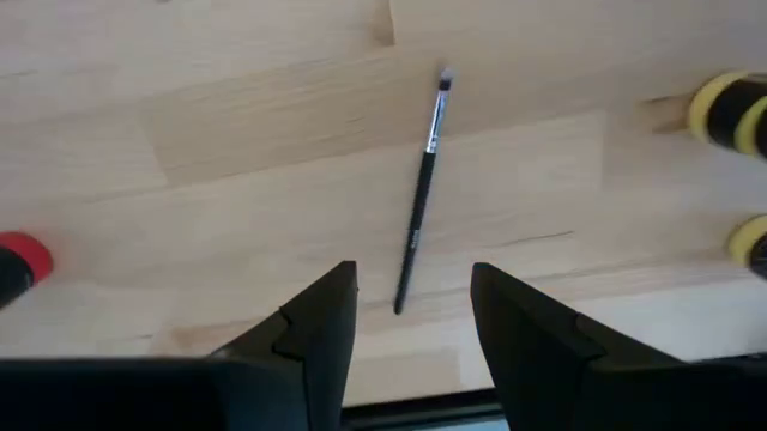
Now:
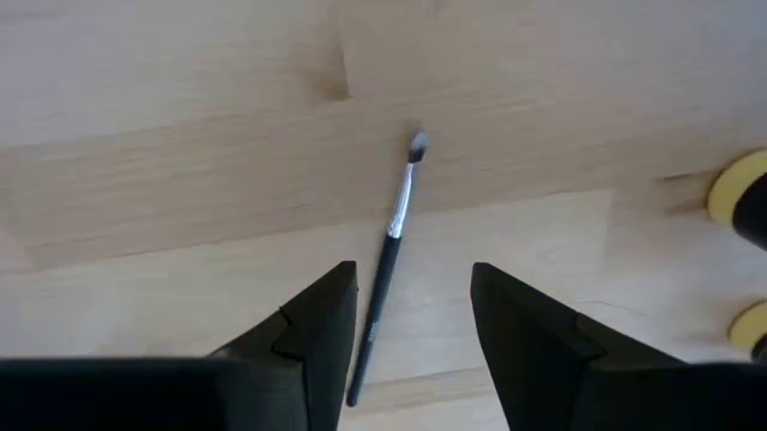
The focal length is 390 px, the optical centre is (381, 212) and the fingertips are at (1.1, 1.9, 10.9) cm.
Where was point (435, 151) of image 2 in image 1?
[460, 83]
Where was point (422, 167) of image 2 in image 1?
[451, 96]
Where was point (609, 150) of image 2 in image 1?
[598, 78]
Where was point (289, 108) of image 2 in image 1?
[350, 54]
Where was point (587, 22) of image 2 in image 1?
out of view
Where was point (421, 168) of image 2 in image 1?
[450, 97]
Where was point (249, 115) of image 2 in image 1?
[321, 61]
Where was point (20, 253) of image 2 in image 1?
[161, 172]
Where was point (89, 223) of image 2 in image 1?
[207, 149]
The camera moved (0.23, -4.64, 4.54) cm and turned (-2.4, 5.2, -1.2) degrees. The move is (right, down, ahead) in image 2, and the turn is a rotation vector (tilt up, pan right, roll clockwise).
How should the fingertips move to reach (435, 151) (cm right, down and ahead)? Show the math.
Same point in image 1: (460, 83)
Lens distortion: small
Without the rotation = (460, 83) rotated by (2.4, -5.2, 1.2) degrees = (427, 68)
Parallax in y = 68 - 151 = -83 px
Pixels from centre = 68 - 212 = -144 px
Depth = (focal length * move down - pixels from centre * move ahead) / parallax = (390 * (-4.64) - (-144) * 4.54) / (-83) = (-1809.6 - (-653.76)) / (-83) = -1155.84 / (-83) = 13.9 cm
Right of the camera = (x - centre x) * depth / focal length = (435 - 381) * 13.9 / 390 = 1.9 cm
Down from the camera = (y - centre y) * depth / focal length = (151 - 212) * 13.9 / 390 = -2.2 cm
From the fingertips = (right, down, depth) - fingertips = (1.9, -2.2, 13.9) - (1.1, 1.9, 10.9) = (0.8, -4.1, 3.0) cm
Between the fingers? no
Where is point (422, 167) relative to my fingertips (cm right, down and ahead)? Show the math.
Same point in image 1: (451, 96)
Lens distortion: small
Without the rotation = (451, 96) rotated by (2.4, -5.2, 1.2) degrees = (418, 81)
Parallax in y = 81 - 167 = -86 px
Pixels from centre = 81 - 212 = -131 px
Depth = (focal length * move down - pixels from centre * move ahead) / parallax = (390 * (-4.64) - (-131) * 4.54) / (-86) = (-1809.6 - (-594.74)) / (-86) = -1214.86 / (-86) = 14.1 cm
Right of the camera = (x - centre x) * depth / focal length = (422 - 381) * 14.1 / 390 = 1.5 cm
Down from the camera = (y - centre y) * depth / focal length = (167 - 212) * 14.1 / 390 = -1.6 cm
From the fingertips = (right, down, depth) - fingertips = (1.5, -1.6, 14.1) - (1.1, 1.9, 10.9) = (0.4, -3.5, 3.2) cm
Between the fingers? no
